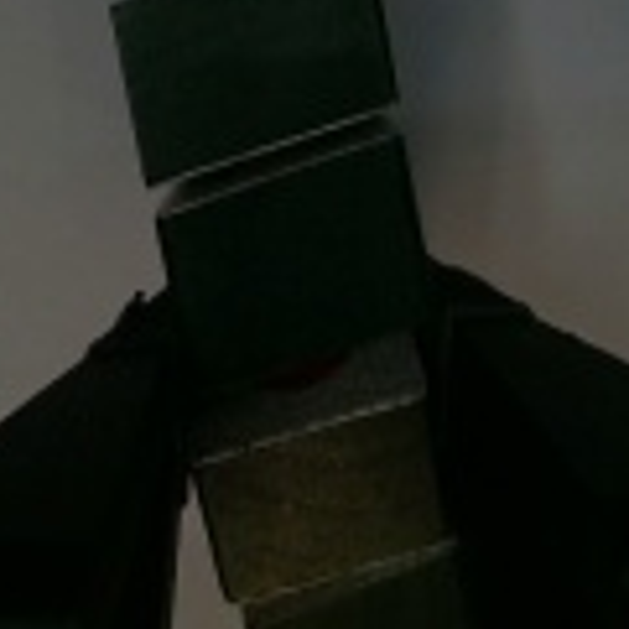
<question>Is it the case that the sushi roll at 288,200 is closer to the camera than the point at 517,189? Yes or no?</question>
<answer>Yes.</answer>
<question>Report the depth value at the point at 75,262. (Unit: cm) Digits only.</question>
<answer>16.3</answer>
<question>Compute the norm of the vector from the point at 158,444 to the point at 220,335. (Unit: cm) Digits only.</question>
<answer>1.3</answer>
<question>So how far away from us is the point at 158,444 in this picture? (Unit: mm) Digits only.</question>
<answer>98</answer>
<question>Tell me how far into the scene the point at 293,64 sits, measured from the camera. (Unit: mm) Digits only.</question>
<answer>96</answer>
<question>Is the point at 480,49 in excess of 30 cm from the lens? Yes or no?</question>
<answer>No.</answer>
